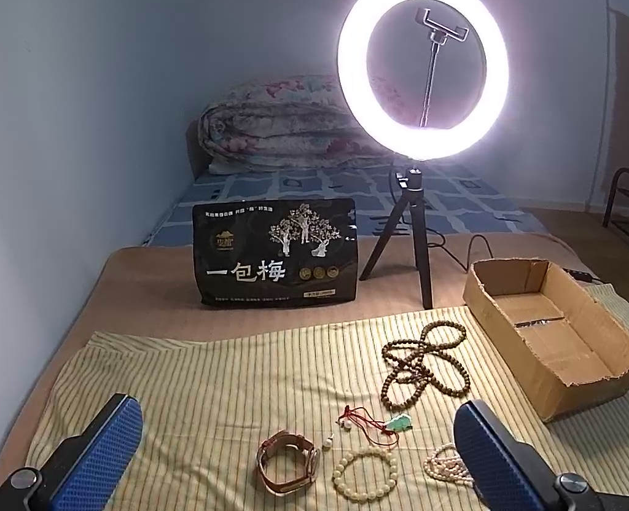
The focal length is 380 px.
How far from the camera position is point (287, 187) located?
3.614ft

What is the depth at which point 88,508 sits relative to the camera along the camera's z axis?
63 mm

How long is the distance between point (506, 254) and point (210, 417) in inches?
24.49

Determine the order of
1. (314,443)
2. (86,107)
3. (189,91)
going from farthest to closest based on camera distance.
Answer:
(189,91), (86,107), (314,443)

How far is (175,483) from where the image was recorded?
28.9cm

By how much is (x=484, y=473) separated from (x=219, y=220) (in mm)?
492

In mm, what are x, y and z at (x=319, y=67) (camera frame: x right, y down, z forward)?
(30, -786, 1442)

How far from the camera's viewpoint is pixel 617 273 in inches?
50.40

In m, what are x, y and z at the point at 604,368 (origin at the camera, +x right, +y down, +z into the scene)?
(0.396, 0.140, 0.385)

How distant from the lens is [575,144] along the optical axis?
1.74m

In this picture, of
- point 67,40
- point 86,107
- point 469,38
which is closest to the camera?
point 469,38

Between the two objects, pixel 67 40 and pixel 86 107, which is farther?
pixel 86 107

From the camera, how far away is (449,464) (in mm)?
303

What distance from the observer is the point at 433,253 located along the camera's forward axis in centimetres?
70.0

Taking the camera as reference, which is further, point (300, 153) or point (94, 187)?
point (300, 153)

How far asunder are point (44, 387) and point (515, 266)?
701 mm

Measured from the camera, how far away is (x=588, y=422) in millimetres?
325

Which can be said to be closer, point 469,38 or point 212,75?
point 469,38

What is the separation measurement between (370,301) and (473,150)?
1549 mm

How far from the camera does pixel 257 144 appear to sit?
1233 millimetres

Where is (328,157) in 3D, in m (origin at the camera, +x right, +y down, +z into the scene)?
(0.052, -0.340, 1.285)

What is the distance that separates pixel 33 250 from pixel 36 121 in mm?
190

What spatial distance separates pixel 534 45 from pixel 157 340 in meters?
2.10
